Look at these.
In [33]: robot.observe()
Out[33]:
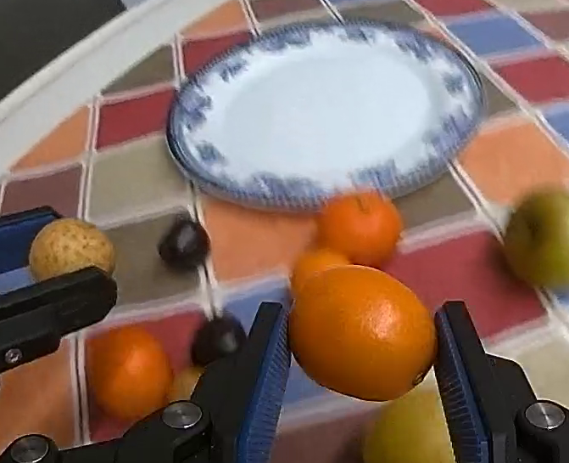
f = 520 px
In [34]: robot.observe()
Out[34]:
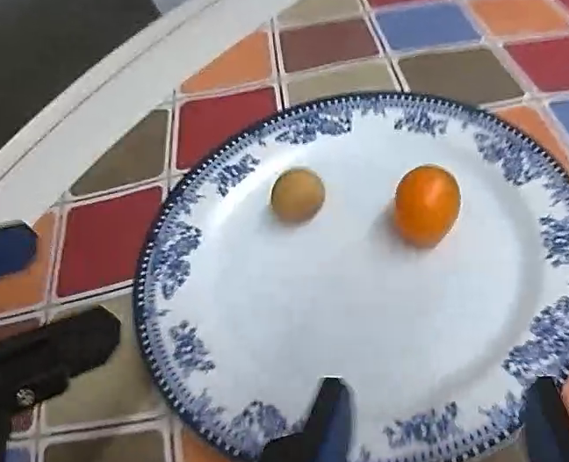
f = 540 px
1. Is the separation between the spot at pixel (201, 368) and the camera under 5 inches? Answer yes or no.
No
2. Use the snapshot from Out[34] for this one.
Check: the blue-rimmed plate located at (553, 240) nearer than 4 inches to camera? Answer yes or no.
No
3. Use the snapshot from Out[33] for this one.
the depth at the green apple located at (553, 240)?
7.9 inches
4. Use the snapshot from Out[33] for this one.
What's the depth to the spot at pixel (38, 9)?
30.4 inches
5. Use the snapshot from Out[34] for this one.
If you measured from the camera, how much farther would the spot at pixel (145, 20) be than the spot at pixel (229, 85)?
16.2 inches
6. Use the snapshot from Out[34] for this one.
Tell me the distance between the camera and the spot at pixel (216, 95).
14.5 inches
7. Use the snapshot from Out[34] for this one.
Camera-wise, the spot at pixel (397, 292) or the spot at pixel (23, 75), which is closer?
The spot at pixel (397, 292)
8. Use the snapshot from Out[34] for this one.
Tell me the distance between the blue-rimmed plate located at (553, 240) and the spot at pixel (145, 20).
29.0 inches
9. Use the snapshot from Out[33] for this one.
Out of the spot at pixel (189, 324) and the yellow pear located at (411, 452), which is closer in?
The yellow pear located at (411, 452)
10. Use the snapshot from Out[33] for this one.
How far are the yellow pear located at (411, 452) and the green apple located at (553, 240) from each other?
4.4 inches
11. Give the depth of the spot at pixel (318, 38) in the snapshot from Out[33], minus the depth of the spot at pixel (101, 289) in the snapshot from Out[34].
5.0 inches
